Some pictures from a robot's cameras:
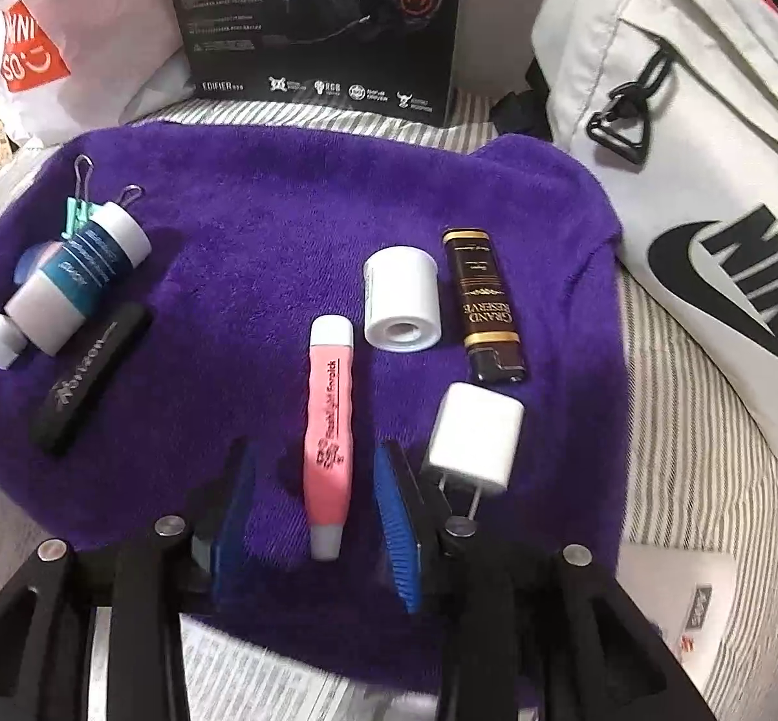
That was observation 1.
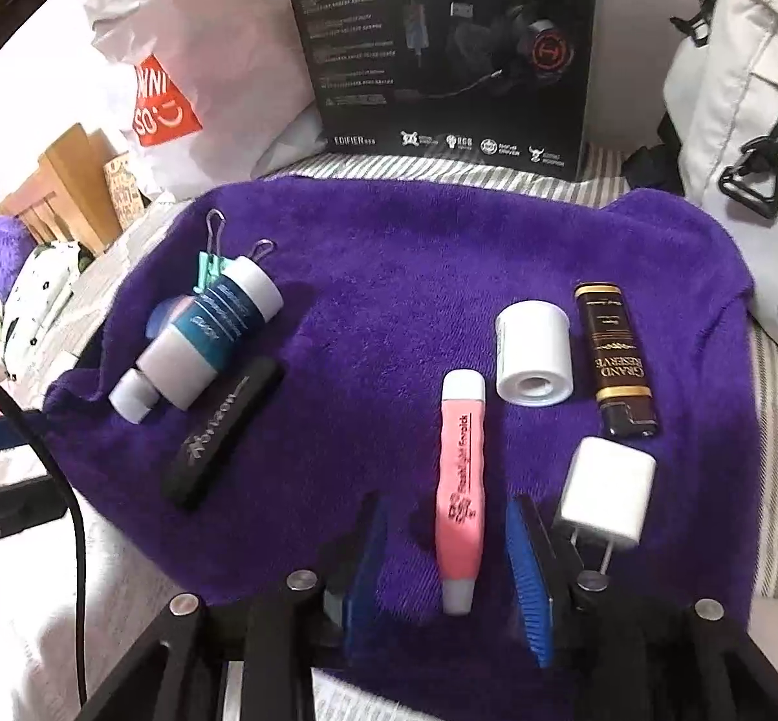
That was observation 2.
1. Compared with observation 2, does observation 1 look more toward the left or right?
right
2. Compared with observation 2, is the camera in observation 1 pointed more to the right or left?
right
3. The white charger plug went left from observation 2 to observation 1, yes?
yes
